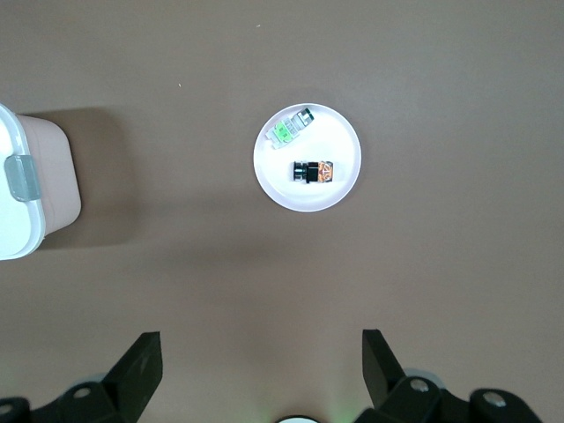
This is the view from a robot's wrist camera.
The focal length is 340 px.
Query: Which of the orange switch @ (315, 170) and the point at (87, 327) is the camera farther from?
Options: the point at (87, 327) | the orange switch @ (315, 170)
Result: the point at (87, 327)
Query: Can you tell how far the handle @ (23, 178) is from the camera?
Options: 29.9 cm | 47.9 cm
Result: 47.9 cm
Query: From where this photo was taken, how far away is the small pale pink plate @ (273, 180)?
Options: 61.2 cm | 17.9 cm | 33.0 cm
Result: 61.2 cm
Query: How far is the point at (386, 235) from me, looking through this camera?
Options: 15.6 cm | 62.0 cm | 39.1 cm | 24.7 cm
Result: 62.0 cm
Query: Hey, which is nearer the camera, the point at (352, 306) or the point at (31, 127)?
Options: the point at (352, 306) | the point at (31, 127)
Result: the point at (31, 127)
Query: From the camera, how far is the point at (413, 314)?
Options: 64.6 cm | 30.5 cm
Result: 64.6 cm
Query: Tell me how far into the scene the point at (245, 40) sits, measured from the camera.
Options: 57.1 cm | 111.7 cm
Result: 57.1 cm
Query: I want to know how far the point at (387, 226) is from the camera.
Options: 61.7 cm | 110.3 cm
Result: 61.7 cm
